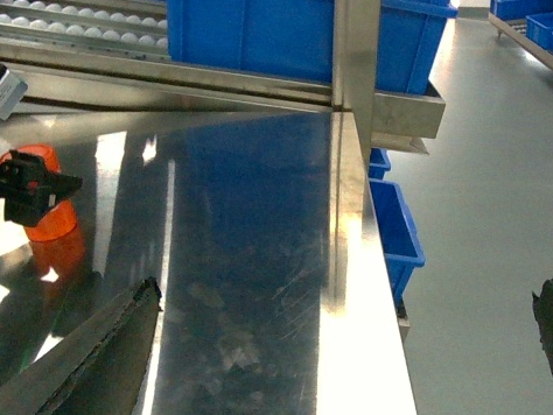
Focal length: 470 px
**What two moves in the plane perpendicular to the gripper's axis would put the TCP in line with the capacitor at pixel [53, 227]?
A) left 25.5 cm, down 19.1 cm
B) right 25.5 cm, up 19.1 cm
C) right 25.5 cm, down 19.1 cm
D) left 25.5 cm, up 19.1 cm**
A

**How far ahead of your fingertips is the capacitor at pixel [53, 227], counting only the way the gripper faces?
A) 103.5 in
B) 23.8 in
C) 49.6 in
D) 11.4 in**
D

